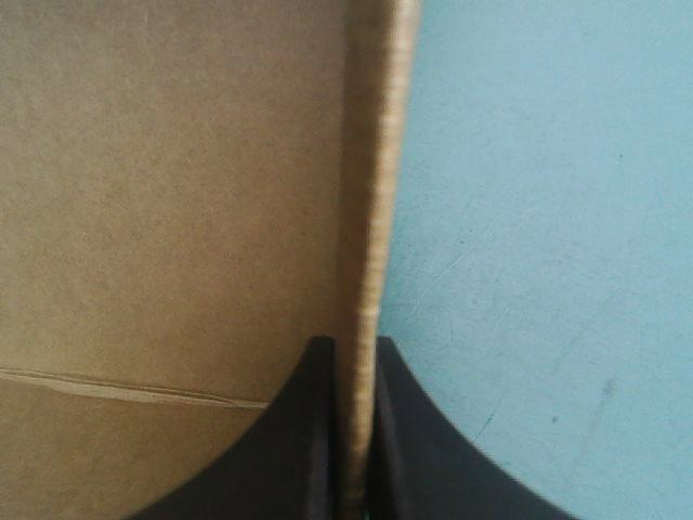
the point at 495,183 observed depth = 34 centimetres
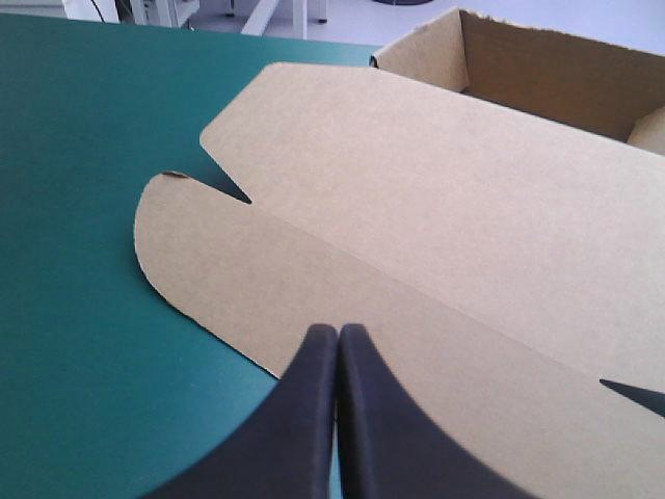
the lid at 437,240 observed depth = 35 centimetres
